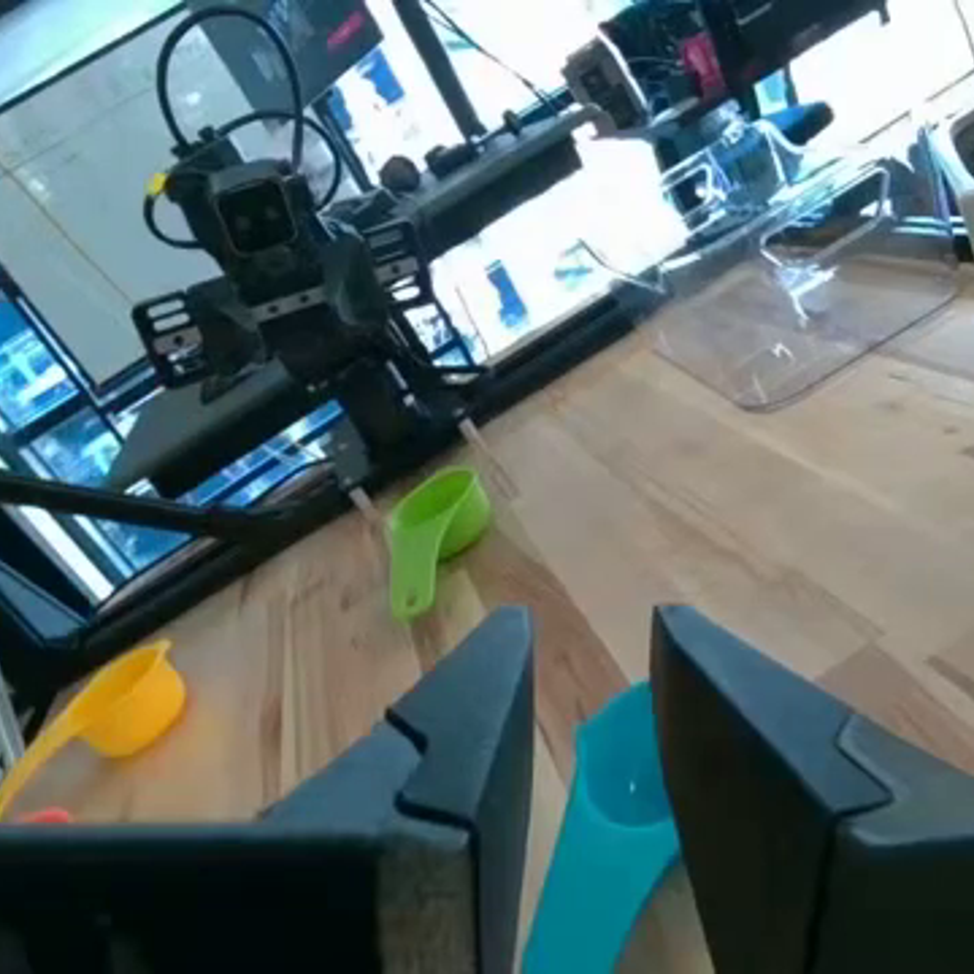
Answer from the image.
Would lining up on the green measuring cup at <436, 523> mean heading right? No
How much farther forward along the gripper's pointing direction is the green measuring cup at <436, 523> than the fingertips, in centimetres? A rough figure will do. About 40 cm
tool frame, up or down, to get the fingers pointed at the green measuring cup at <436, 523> Down
